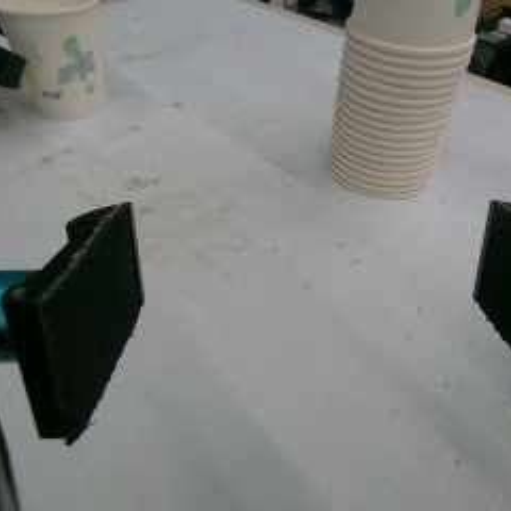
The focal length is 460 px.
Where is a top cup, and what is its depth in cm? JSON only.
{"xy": [411, 24], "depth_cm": 22.8}
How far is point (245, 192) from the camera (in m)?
0.297
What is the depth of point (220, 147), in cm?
33.6
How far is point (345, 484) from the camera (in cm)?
16.7
